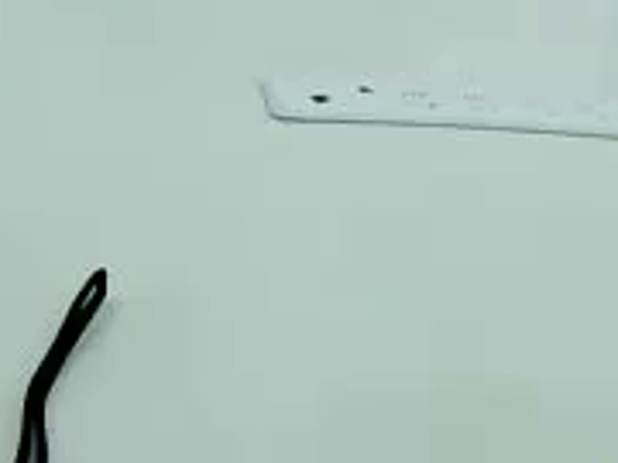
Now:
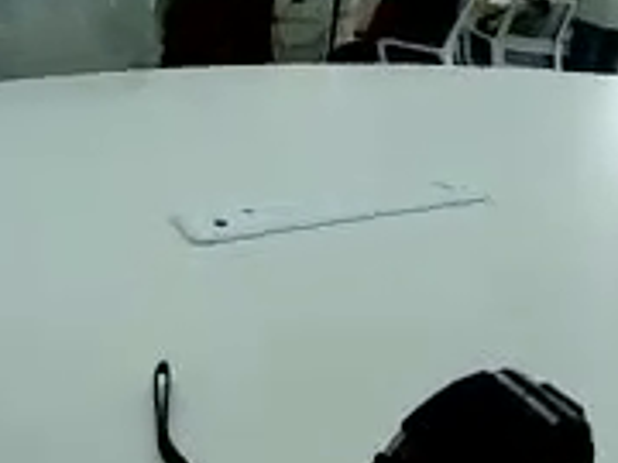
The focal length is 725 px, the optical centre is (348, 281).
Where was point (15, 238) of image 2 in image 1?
[61, 79]
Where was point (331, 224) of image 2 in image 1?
[464, 127]
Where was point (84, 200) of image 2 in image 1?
[170, 48]
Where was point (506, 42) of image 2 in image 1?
out of view
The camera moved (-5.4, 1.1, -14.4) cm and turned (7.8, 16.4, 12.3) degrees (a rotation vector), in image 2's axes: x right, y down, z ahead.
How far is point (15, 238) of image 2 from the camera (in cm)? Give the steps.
In image 1: (61, 79)
Lens distortion: too large to triangulate
Depth by eye ≈ 48.5 cm
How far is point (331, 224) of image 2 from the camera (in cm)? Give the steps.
In image 1: (464, 127)
Lens distortion: small
With the camera's turn undone = (464, 127) rotated by (-7.8, -16.4, -12.3) degrees = (232, 229)
Shift in x = 232 - 331 = -99 px
Pixels from centre = 232 - 348 = -116 px
Depth = (focal length * move right - pixels from centre * move ahead) / shift = (725 * (-5.4) - (-116) * (-14.4)) / (-99) = (-3915 - 1670.4) / (-99) = -5585.4 / (-99) = 56.4 cm
